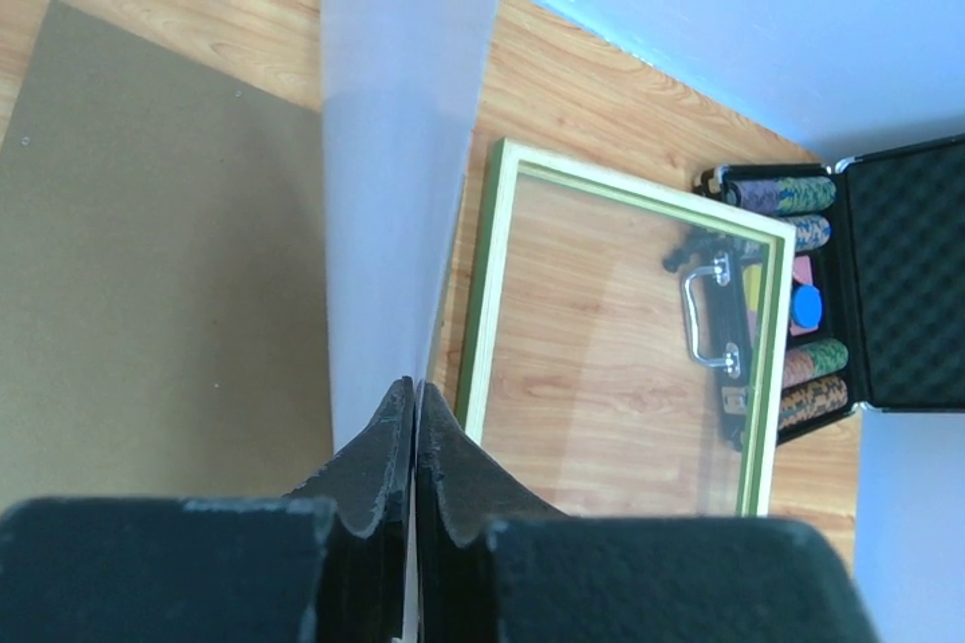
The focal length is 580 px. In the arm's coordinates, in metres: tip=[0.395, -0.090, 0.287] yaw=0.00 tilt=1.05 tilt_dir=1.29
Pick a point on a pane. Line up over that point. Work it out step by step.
Pane: pixel (603, 432)
Going straight down, the gripper lands at: (237, 384)
Error right in the picture ≈ 0.338 m
Error up in the picture ≈ -0.040 m
Picture right, in the arm's axes = (cos(yaw), sin(yaw)) = (cos(0.00), sin(0.00)) = (1.000, 0.000)
Picture up, in the arm's axes = (-sin(yaw), cos(yaw)) = (0.000, 1.000)
Move = error right * picture right + error up * picture up = 0.338 * (1.000, 0.000) + (-0.040) * (0.000, 1.000) = (0.338, -0.040) m
Goal = tip + move = (0.395, -0.090) + (0.338, -0.040) = (0.733, -0.130) m
Length of the move = sqrt(0.338^2 + (-0.040)^2) = 0.340 m
Lined up before moving (within 0.02 m)? 0.340 >= 0.02, so no
